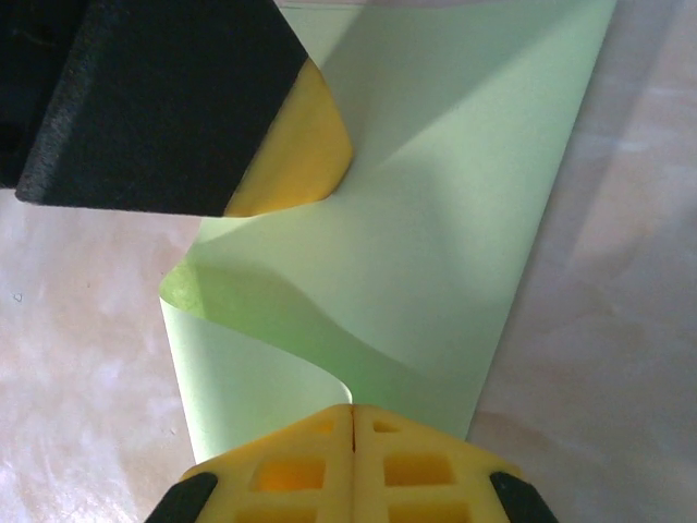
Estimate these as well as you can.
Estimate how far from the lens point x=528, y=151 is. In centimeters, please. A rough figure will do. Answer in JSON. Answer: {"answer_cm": 10}
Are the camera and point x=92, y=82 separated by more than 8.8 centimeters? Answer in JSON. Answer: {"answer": false}
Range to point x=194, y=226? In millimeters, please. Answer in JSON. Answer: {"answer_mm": 142}
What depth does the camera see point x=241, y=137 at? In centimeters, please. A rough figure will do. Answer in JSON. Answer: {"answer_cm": 8}
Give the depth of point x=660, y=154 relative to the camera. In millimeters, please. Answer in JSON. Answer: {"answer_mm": 87}
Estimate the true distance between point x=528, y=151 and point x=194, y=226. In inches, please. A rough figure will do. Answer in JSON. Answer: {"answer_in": 4}
